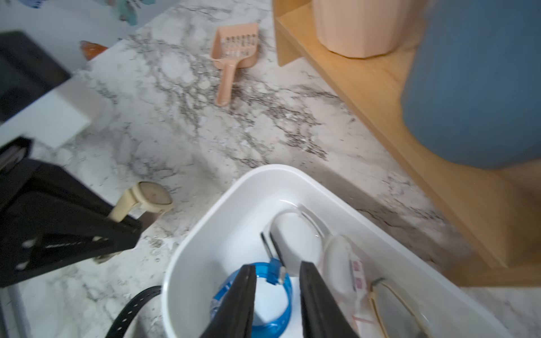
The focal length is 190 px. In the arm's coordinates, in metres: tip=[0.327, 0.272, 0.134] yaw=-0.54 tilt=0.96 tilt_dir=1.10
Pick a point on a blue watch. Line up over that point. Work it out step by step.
Blue watch: at (288, 292)
Spot straight below the gripper: (281, 275)
Error right in the picture ≈ 0.006 m
Error up in the picture ≈ -0.012 m
Picture right, in the arm's axes = (cos(yaw), sin(yaw)) = (cos(-0.54), sin(-0.54)) = (0.858, -0.514)
Picture up, in the arm's axes = (-sin(yaw), cos(yaw)) = (0.514, 0.858)
Move = error right × picture right + error up × picture up = 0.006 × (0.858, -0.514) + (-0.012) × (0.514, 0.858) = (-0.001, -0.013) m
Goal = tip + move = (0.327, 0.272) + (-0.001, -0.013) = (0.326, 0.259) m
Distance to move = √((-0.001)² + (-0.013)²) = 0.013 m
Lined up to begin with (within 0.02 m)? 0.013 < 0.02, so yes
